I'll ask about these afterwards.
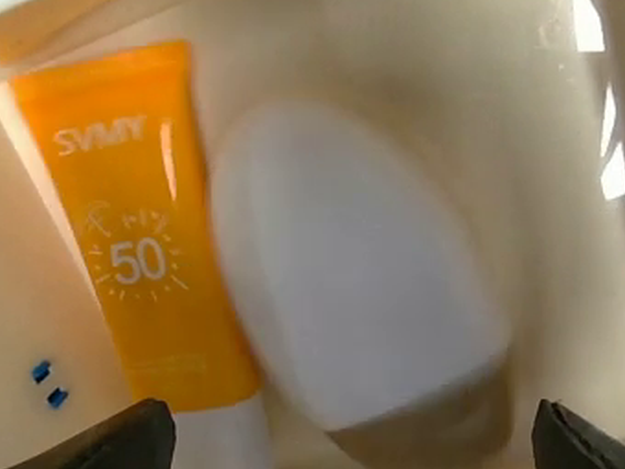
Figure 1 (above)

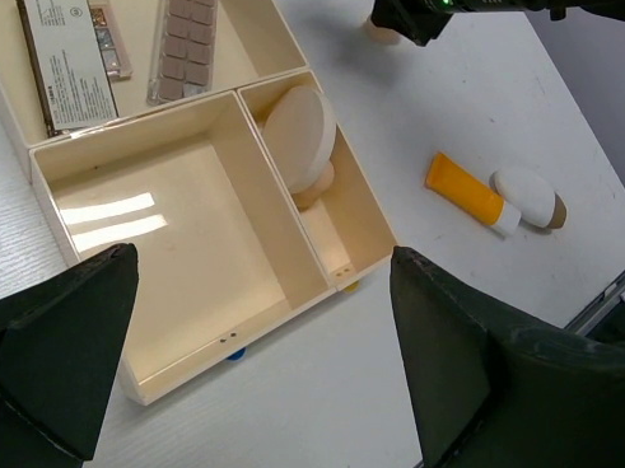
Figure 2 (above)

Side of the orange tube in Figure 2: right.
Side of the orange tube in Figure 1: left.
